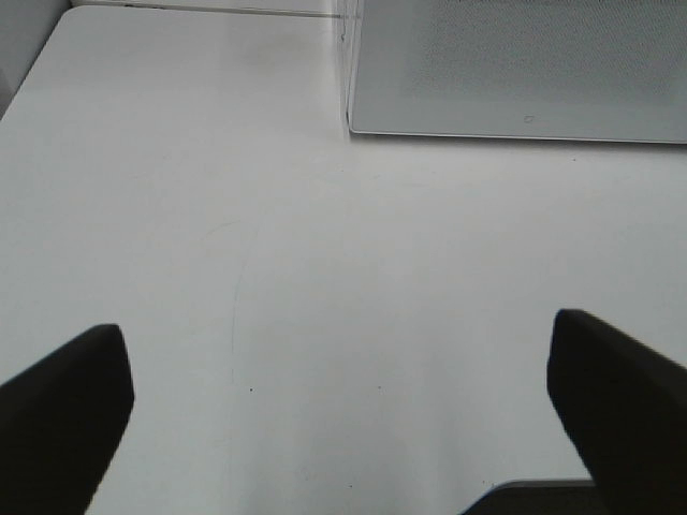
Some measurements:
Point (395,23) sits 44.4cm from the camera.
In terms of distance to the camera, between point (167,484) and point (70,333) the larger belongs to point (70,333).
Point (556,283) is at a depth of 44.8cm.
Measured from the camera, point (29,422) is 8.5cm away.
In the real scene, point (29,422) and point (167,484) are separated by 28.2cm, point to point.
